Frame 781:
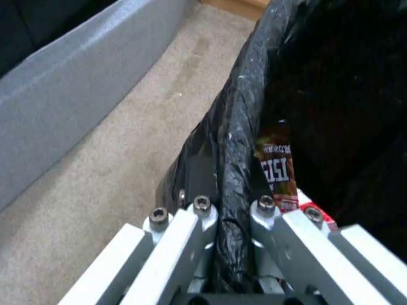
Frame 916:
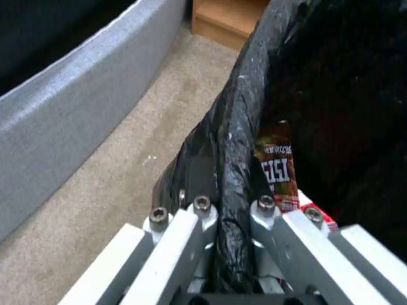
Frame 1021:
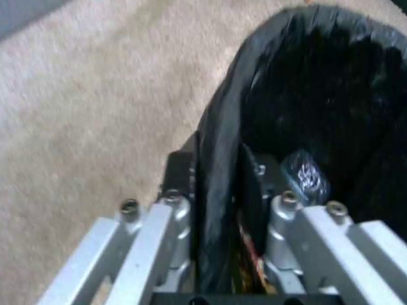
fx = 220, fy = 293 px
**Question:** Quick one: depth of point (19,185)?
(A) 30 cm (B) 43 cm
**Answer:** A

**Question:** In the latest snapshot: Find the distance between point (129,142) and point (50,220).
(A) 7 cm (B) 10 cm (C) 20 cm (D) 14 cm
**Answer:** D

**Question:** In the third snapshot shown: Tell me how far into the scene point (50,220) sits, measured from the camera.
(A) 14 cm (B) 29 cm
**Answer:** B

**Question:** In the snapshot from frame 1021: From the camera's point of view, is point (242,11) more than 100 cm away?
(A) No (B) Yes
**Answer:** A

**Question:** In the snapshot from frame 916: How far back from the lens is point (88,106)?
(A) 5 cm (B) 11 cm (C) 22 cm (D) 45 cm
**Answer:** D

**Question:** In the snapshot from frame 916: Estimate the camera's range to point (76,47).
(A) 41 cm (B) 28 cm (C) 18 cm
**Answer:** A

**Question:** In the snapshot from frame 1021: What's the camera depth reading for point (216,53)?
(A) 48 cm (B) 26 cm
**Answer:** A

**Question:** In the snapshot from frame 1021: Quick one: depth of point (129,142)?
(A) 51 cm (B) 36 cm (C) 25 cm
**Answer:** B

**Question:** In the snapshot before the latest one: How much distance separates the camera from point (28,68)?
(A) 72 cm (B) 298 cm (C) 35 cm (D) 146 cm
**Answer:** C

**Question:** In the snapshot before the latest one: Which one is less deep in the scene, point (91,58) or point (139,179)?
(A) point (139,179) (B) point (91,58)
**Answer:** B

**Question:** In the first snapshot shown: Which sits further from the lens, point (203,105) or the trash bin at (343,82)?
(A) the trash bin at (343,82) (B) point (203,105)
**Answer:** B

